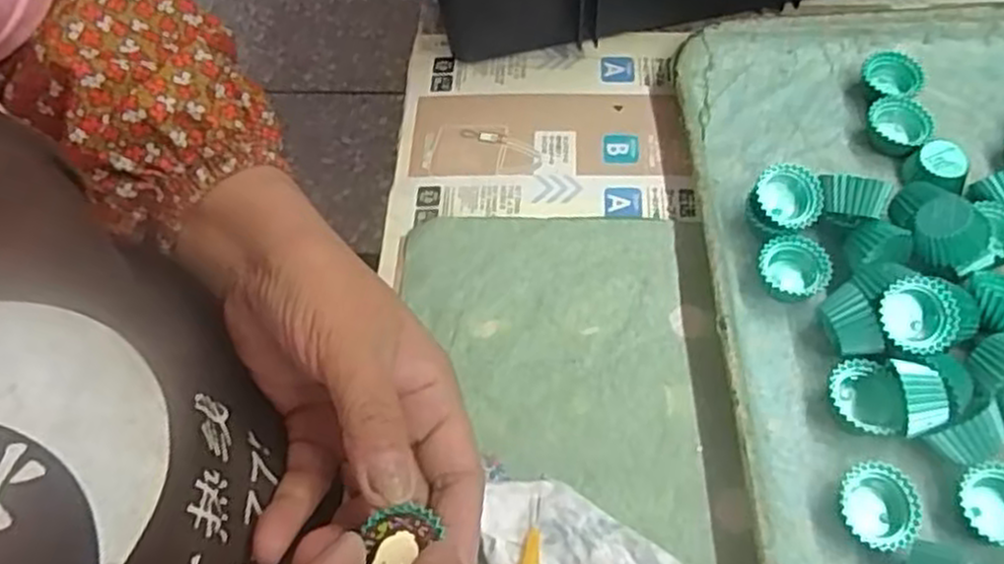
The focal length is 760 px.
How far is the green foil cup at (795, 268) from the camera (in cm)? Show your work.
Opposite edges: (757, 269), (833, 269)
Physical size ≈ 3.7 cm
Size in the image = 833 − 757 = 76 px
Distance = focal length × physical size ÷ size in the image = 760 × 3.7 ÷ 76 = 37.0 cm
